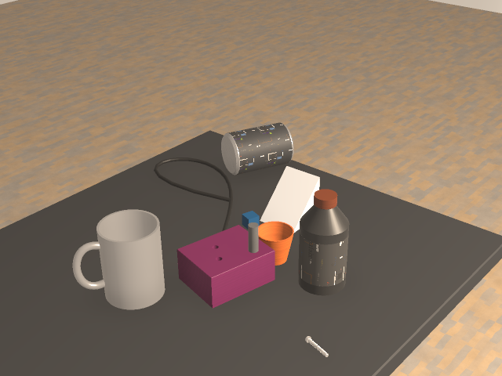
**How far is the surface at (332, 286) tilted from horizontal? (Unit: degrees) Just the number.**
89

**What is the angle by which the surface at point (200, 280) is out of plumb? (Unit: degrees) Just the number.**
0

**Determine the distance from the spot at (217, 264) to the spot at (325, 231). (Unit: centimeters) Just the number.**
14.7

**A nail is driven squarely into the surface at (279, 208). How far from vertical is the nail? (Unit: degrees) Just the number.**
44

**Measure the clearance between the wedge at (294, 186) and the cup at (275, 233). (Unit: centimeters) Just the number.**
5.3

